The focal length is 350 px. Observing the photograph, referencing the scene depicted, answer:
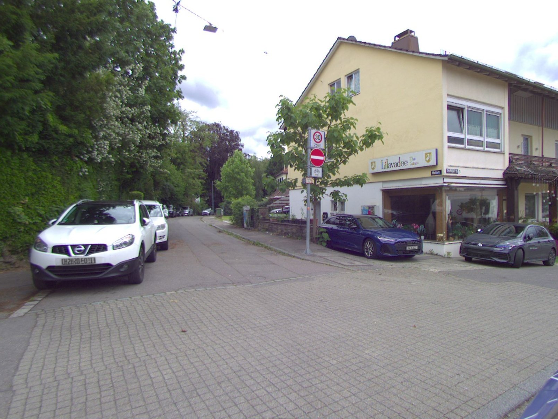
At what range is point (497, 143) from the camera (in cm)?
1465

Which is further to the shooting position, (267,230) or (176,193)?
(176,193)

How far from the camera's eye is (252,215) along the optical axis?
21.6 m

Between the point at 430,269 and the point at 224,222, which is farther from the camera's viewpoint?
the point at 224,222

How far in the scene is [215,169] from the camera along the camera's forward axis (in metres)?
78.1

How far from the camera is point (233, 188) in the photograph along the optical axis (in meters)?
45.0

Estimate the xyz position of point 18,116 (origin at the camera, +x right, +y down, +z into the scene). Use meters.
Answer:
(-5.88, -2.03, 7.88)

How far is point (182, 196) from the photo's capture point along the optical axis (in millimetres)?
56012

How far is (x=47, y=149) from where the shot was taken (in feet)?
29.0

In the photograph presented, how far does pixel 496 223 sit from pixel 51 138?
47.5ft

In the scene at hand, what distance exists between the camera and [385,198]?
15414 mm

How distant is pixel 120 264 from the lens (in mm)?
6087

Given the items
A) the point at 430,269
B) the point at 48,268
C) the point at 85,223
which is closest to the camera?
the point at 48,268

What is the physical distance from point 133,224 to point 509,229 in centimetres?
1328

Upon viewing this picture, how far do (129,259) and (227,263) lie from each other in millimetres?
3313

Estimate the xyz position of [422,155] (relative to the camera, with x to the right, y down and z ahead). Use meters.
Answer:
(5.58, -1.99, 13.31)

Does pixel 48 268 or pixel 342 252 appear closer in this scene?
pixel 48 268

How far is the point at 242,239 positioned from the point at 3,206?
31.6 ft

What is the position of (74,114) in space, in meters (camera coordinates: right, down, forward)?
(-5.57, -2.49, 9.49)

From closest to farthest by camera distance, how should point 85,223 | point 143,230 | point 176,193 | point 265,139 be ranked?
point 85,223, point 143,230, point 265,139, point 176,193

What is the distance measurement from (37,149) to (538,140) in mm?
22930

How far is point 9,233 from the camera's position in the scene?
792 centimetres

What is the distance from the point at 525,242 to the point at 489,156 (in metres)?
4.47
